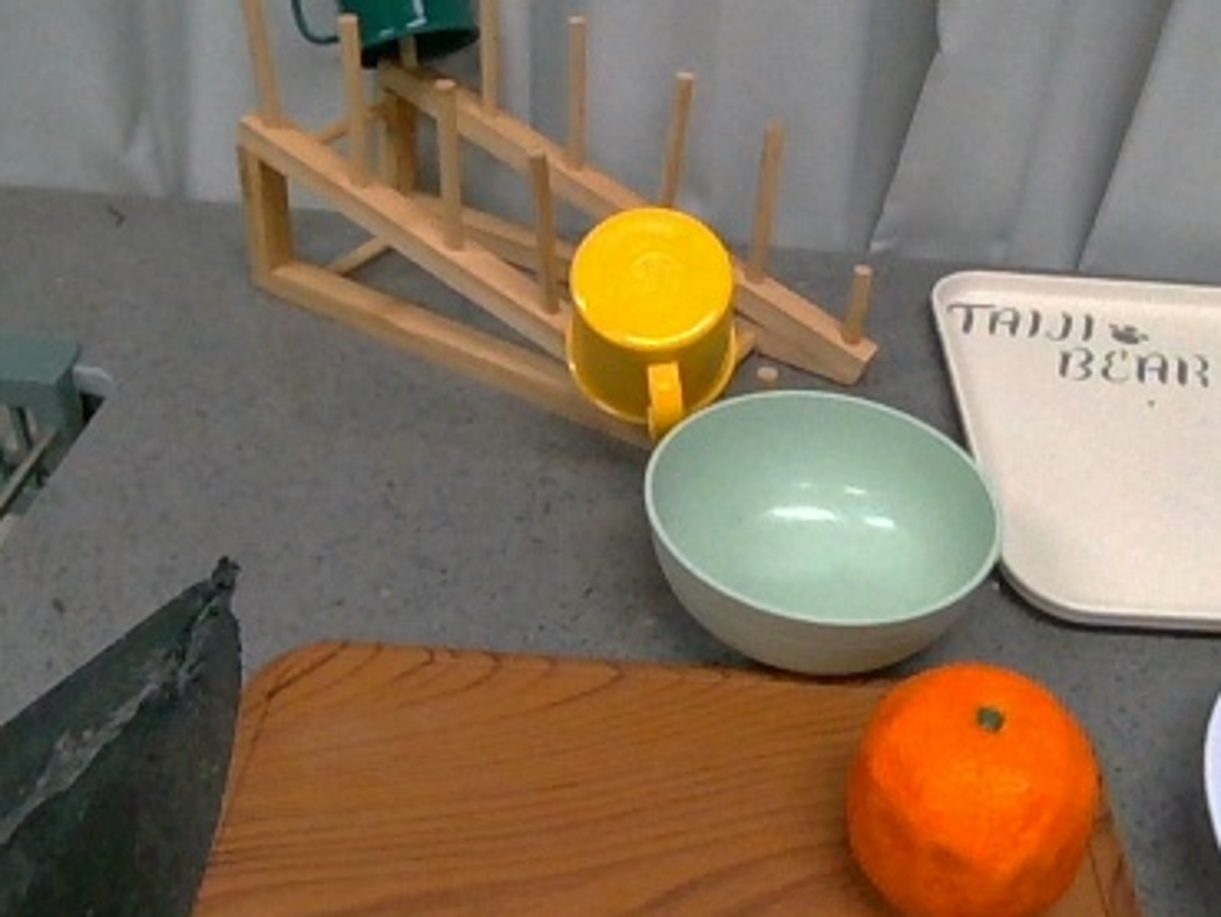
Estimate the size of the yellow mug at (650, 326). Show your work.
True span ≈ 9.3 cm
Opposite edges: (650, 206), (650, 432)
Span in pixels = 432 − 206 = 226 px
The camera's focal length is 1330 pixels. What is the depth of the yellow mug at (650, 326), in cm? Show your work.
Depth = focal length × true span ÷ span in pixels = 1330 × 9.3 ÷ 226 = 54.7 cm
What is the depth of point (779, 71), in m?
0.733
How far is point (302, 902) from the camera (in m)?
0.400
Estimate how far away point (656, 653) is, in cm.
51.2
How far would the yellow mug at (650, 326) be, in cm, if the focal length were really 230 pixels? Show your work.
Depth = focal length × true span ÷ span in pixels = 230 × 9.3 ÷ 226 = 9.5 cm
